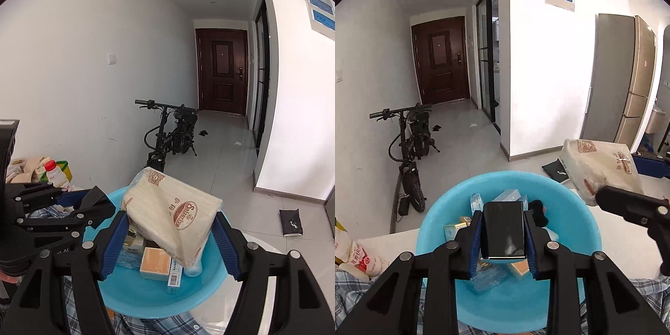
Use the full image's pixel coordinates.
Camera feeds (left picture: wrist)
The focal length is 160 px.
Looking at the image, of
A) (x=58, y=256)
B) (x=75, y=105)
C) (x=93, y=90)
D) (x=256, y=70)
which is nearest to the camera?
(x=58, y=256)

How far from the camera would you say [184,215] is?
0.107m

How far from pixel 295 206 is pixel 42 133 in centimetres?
215.6

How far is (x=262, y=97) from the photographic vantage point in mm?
1780

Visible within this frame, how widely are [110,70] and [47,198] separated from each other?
1258 millimetres

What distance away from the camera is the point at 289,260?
5.3cm

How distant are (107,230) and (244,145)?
2530 mm

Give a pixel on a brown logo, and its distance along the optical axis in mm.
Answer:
(185, 215), 106 mm

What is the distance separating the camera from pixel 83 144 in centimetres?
99.0

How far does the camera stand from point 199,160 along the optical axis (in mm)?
1992

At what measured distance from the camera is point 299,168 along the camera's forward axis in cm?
109.9

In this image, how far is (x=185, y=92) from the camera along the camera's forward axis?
2751mm

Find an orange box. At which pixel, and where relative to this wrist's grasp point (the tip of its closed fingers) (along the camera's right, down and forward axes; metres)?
(155,262), offset (-0.026, 0.146, 0.142)

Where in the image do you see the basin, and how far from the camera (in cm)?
(143,296), 24.7 cm

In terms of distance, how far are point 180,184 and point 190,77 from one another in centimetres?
337.1

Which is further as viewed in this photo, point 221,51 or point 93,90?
point 221,51

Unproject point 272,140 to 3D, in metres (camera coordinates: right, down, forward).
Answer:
(0.886, -0.233, 1.115)

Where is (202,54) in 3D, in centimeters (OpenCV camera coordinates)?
(81.8, -269.8, 299.5)

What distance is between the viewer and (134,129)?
1.542m

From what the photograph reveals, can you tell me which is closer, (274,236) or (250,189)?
(274,236)
